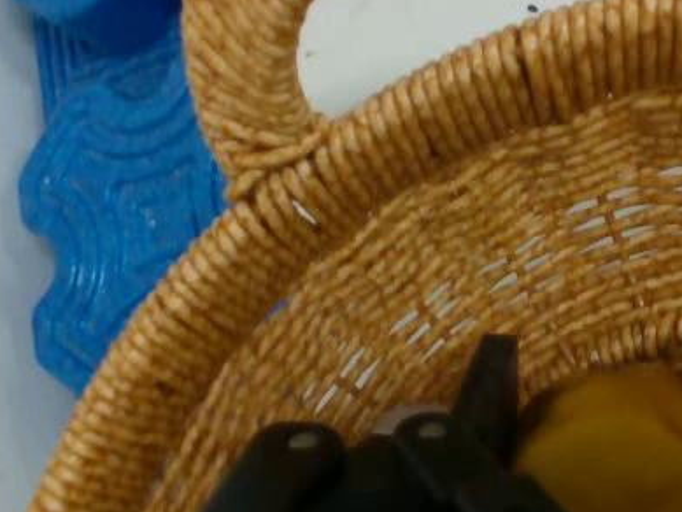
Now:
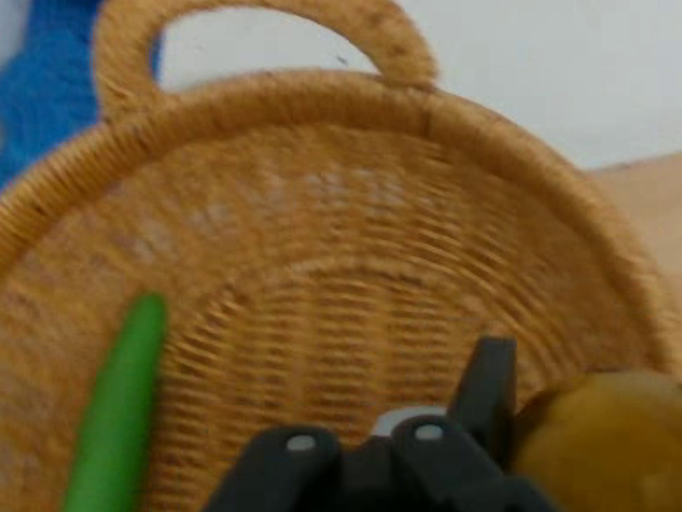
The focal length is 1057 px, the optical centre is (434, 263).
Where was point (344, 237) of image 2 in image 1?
[665, 288]
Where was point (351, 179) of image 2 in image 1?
[657, 188]
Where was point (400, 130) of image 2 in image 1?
out of view
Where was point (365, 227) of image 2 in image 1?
out of view
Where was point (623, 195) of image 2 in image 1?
out of view
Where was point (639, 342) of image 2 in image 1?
out of view
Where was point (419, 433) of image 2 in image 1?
on the gripper
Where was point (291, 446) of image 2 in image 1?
on the gripper
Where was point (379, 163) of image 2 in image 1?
out of view
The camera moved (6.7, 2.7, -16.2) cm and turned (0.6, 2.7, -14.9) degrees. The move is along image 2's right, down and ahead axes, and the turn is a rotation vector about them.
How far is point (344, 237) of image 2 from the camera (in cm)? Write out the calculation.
Same point in image 1: (665, 288)
Lens distortion: small
Without the rotation = (665, 288) rotated by (-0.6, -2.7, 14.9) degrees = (599, 350)
Parallax in x = 599 − 344 = 255 px
Pixels from centre = 599 − 434 = 165 px
Depth = (focal length × move right − pixels from centre × move ahead) / parallax = (1057 × 6.7 − 165 × (-16.2)) / 255 = (7081.9 − (-2673)) / 255 = 9754.9 / 255 = 38.3 cm
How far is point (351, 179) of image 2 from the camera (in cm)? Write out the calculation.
Same point in image 1: (657, 188)
Lens distortion: small
Without the rotation = (657, 188) rotated by (-0.6, -2.7, 14.9) degrees = (616, 252)
Parallax in x = 616 − 351 = 265 px
Pixels from centre = 616 − 434 = 182 px
Depth = (focal length × move right − pixels from centre × move ahead) / parallax = (1057 × 6.7 − 182 × (-16.2)) / 265 = (7081.9 − (-2948.4)) / 265 = 10030.3 / 265 = 37.9 cm
